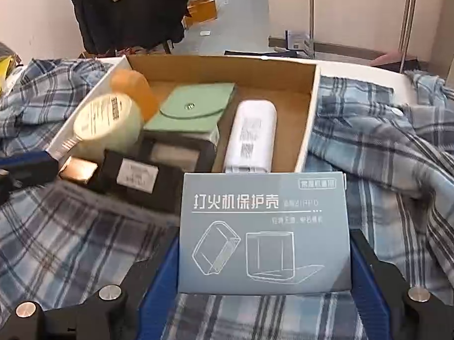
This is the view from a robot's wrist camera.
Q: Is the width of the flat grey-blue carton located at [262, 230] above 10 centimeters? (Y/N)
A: N
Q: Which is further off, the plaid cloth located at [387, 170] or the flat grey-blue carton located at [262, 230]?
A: Farther: the plaid cloth
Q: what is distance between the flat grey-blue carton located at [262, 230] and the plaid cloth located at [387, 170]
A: My estimate is 0.167 meters.
